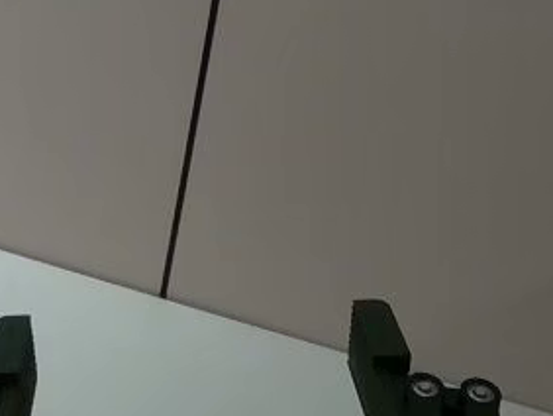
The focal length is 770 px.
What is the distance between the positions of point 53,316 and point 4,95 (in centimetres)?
15.8

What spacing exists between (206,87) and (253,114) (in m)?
0.036

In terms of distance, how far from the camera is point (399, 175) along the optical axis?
1.686ft

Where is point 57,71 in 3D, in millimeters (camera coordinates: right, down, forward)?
(-149, -93, 508)

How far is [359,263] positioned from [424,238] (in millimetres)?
47

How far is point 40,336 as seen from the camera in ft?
1.684

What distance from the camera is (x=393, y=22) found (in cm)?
46.5

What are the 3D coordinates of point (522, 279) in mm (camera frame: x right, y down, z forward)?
(160, 45, 539)

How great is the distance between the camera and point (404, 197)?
521 mm

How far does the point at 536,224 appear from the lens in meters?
0.518

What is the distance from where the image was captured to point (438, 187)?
51.4cm

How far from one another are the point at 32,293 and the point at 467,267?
0.985 feet

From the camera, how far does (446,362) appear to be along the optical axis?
576mm

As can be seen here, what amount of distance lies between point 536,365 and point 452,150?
172mm

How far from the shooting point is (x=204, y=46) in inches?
19.21

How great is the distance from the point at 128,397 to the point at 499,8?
324 mm

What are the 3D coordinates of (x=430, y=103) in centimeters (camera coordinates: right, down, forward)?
(9.4, -6.6, 48.7)

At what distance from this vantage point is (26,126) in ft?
1.744
